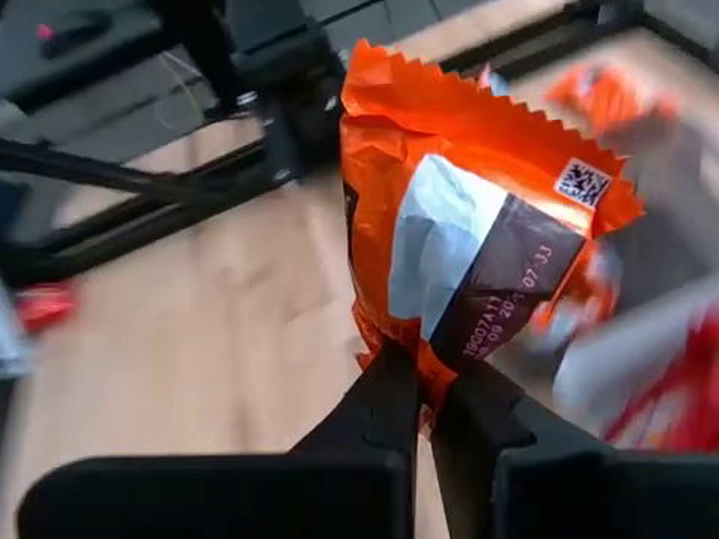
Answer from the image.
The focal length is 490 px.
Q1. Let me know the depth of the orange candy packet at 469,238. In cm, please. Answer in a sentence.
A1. From where the picture was taken, the orange candy packet at 469,238 is about 8.3 cm away.

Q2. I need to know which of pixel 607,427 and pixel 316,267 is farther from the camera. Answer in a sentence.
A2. Between pixel 607,427 and pixel 316,267, the greater distance from the camera belongs to pixel 316,267.

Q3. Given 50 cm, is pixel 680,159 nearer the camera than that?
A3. yep

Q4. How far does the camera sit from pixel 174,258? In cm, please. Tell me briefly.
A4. The distance between the lens and pixel 174,258 is 52.5 cm.

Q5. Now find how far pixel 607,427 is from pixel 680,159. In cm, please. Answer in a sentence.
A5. The real-world distance between pixel 680,159 and pixel 607,427 is approximately 20.3 cm.

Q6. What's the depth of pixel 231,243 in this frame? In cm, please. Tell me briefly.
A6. The camera is separated from pixel 231,243 by 51.3 cm.

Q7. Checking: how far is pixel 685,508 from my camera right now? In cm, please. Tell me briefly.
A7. Along the camera's viewing axis, pixel 685,508 is 3.4 cm out.

